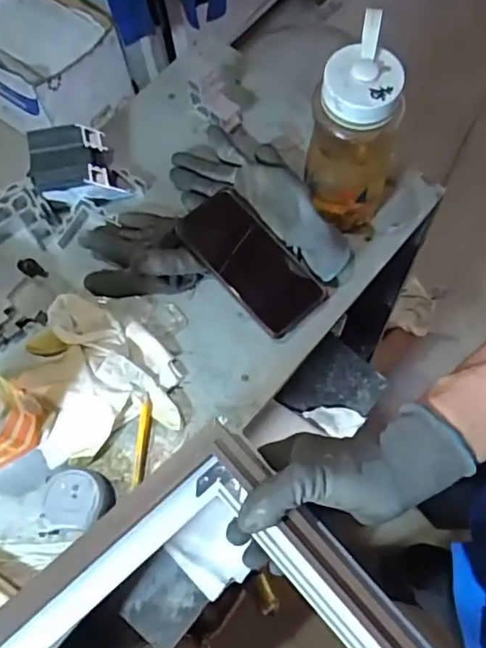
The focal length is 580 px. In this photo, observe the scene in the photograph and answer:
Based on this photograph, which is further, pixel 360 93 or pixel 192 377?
pixel 192 377

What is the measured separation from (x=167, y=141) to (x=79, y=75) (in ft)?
3.628

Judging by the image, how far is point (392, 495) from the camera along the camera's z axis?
42.0 cm

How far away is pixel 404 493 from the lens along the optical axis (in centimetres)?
42.3

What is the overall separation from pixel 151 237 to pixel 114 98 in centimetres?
135.2

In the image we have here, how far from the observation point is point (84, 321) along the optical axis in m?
0.597

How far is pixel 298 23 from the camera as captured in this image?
6.513ft

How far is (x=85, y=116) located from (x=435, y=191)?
4.616 feet

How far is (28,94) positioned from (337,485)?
5.078ft

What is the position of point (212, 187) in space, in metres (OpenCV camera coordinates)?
(-0.033, -0.151, 0.659)

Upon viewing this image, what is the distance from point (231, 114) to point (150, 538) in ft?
1.545

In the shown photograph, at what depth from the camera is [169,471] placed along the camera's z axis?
1.453 ft

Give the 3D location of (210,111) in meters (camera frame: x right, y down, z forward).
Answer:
(-0.037, -0.249, 0.698)

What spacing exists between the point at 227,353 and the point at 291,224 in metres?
0.151

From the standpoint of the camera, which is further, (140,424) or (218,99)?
(218,99)

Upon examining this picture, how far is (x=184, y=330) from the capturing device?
0.610 metres

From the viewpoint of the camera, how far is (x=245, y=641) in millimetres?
1329

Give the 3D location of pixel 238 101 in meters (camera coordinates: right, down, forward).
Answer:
(-0.004, -0.262, 0.701)

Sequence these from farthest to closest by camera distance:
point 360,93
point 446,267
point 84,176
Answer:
point 446,267 → point 84,176 → point 360,93

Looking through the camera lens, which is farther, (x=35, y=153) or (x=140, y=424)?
(x=35, y=153)

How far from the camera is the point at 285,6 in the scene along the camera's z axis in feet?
6.181

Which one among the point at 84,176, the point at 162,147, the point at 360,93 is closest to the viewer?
the point at 360,93

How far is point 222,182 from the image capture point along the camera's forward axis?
0.660m
